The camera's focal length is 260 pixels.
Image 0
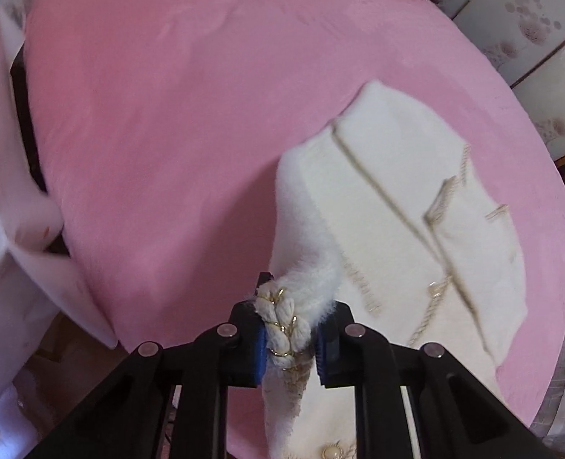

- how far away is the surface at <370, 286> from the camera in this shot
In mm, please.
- 315 mm
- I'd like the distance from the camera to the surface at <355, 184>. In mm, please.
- 347 mm
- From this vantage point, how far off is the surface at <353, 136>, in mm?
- 365 mm
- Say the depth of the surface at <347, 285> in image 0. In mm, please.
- 307 mm
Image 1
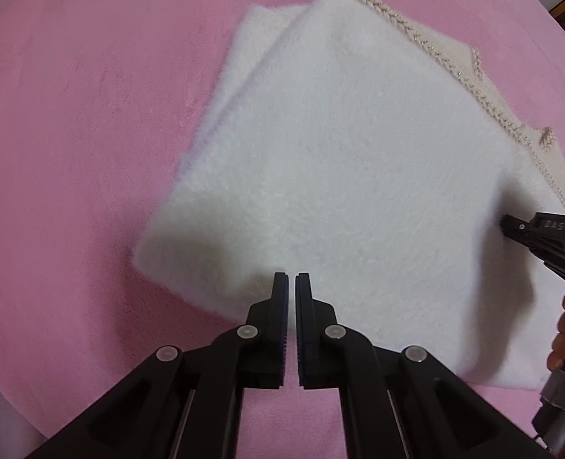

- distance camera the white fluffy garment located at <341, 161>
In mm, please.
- 153 mm
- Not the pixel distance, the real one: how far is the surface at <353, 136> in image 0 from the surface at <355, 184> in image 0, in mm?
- 78 mm
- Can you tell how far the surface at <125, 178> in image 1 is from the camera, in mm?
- 139 mm
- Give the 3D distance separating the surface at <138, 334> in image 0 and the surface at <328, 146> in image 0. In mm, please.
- 341 mm
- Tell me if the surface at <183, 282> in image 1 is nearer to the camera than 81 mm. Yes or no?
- No
